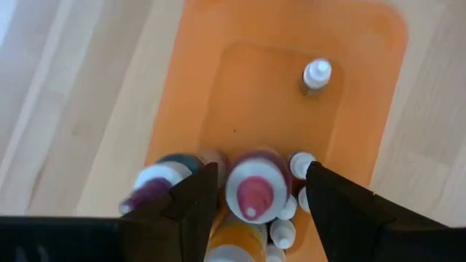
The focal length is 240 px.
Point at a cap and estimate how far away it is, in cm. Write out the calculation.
Position in the image: (301, 159)
Endpoints: (294, 176), (306, 152)
Span in pixels = √((306 − 294)² + (176 − 152)²) = 27 px
True span ≈ 2.0 cm
Distance from the camera = focal length × true span / span in pixels = 240 × 2.0 / 27 = 17.8 cm
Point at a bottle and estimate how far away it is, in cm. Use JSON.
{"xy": [282, 228], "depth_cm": 16.9}
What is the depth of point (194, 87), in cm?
21.2
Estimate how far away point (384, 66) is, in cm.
19.1
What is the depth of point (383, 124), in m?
0.190
